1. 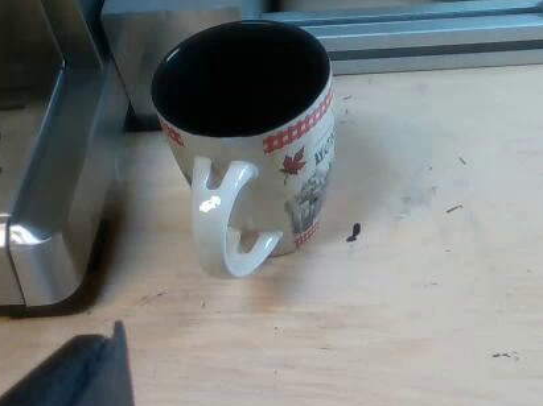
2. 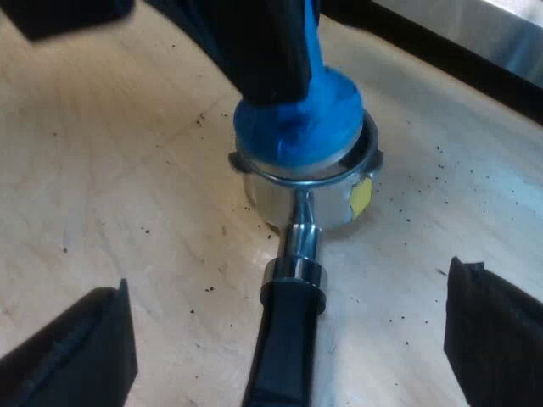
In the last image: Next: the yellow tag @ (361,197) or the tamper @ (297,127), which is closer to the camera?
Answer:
tamper
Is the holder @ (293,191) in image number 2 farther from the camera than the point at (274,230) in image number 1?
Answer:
no
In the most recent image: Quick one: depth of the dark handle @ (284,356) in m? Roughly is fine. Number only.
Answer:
0.18
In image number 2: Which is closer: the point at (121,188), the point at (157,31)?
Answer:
point at (121,188)
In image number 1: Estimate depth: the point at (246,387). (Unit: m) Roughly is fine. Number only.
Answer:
0.38
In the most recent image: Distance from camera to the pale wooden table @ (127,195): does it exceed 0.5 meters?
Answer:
no
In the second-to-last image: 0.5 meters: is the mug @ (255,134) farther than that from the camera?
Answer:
no
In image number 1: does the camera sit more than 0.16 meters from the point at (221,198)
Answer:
yes
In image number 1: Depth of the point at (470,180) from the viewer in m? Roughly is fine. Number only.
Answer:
0.45
